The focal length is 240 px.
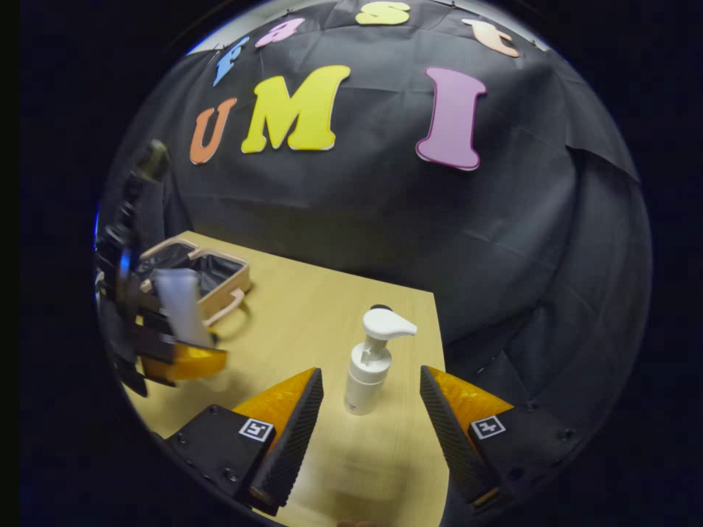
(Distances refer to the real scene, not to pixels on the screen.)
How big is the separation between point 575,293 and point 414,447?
673 millimetres

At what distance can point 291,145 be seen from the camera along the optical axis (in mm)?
610

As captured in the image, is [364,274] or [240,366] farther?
[364,274]

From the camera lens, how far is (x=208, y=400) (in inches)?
10.76

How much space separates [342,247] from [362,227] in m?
0.10

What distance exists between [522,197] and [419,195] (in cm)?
30.6

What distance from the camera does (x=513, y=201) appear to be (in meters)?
0.55

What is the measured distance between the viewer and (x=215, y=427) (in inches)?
2.31

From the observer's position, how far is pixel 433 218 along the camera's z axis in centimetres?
61.9

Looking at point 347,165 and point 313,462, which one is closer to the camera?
point 313,462

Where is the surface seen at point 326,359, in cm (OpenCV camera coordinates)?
(-4.7, 19.8, 40.8)

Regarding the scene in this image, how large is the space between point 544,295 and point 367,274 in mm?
624

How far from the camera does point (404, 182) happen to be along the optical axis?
23.41 inches

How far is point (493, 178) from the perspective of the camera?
53.5 centimetres

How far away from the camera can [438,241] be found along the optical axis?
645mm

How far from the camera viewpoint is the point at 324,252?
2.444 ft

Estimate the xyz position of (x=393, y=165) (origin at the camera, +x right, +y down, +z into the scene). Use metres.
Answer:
(0.106, -0.295, 0.580)

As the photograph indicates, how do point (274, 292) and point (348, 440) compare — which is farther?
point (274, 292)

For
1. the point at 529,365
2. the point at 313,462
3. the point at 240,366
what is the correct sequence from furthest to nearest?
the point at 529,365 → the point at 240,366 → the point at 313,462

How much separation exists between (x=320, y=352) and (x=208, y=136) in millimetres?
901

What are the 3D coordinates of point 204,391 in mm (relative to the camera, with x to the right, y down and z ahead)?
(-254, 231, 289)

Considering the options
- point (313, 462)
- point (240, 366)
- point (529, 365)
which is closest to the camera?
point (313, 462)

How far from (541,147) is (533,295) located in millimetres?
549
